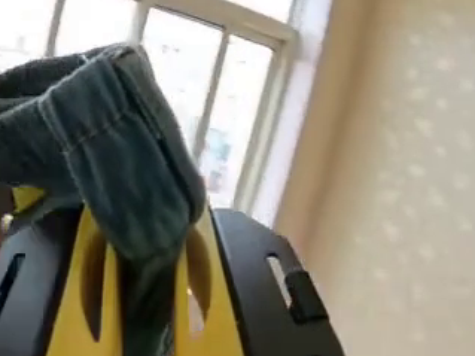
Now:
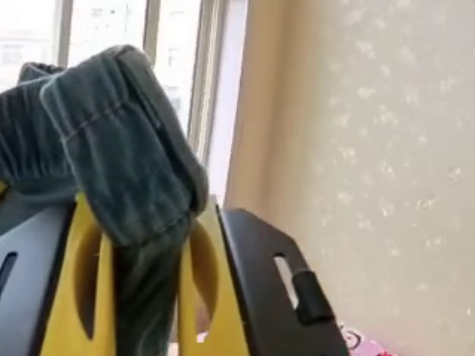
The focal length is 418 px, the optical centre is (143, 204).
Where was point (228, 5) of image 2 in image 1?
[295, 65]
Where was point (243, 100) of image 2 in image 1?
[295, 162]
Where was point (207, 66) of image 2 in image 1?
[265, 123]
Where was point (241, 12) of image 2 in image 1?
[307, 75]
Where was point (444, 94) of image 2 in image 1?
out of view
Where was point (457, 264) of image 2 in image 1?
out of view
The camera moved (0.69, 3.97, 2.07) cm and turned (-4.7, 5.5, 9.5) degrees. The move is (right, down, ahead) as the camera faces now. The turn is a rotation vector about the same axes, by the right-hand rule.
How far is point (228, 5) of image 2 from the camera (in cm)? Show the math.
In image 1: (295, 65)
Lens distortion: too large to triangulate
Estimated depth ≈ 216.9 cm
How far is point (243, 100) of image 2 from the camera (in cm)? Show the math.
In image 1: (295, 162)
Lens distortion: too large to triangulate
Estimated depth ≈ 223.2 cm
